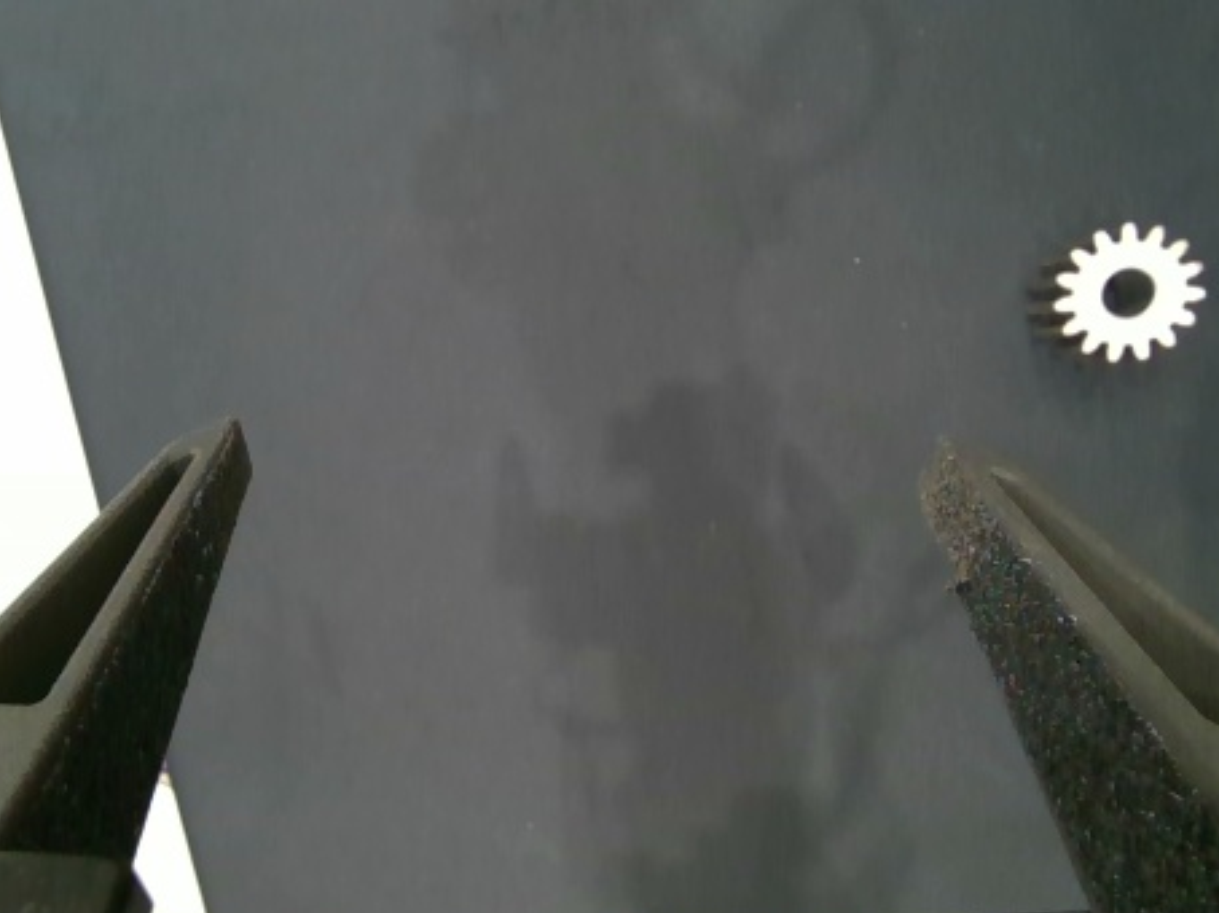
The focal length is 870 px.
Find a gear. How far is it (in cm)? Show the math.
Location: (1123, 259)
Edges: (1086, 251), (1175, 340)
Apparent size = √((1175 - 1086)² + (340 - 251)²) = 126 px
True size ≈ 4.0 cm
Depth = focal length × true size / apparent size = 870 × 4.0 / 126 = 27.6 cm
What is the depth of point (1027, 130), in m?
0.295
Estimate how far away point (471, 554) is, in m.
0.354
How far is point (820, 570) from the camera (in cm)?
32.8
